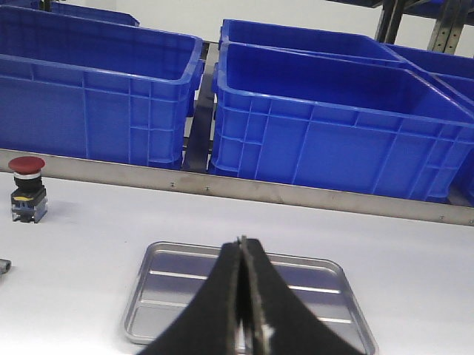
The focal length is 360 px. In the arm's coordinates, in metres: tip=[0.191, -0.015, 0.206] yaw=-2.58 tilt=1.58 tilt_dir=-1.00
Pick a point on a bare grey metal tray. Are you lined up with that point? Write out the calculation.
Bare grey metal tray: at (326, 277)
Where the gripper would land if lowered straight down: below the image
Offset right in the image ≈ 0.126 m
Offset up in the image ≈ 0.269 m
Image right, in the arm's axes = (cos(yaw), sin(yaw)) = (cos(-2.58), sin(-2.58)) = (-0.846, -0.533)
Image up, in the arm's axes = (-sin(yaw), cos(yaw)) = (0.533, -0.846)
Move = offset right * image right + offset up * image up = 0.126 * (-0.846, -0.533) + 0.269 * (0.533, -0.846) = (0.037, -0.295) m
New position = tip + move = (0.191, -0.015) + (0.037, -0.295) = (0.228, -0.310) m
Distance to move = sqrt(0.037^2 + (-0.295)^2) = 0.297 m
Lined up (within 0.02 m)? 0.297 >= 0.02, so no
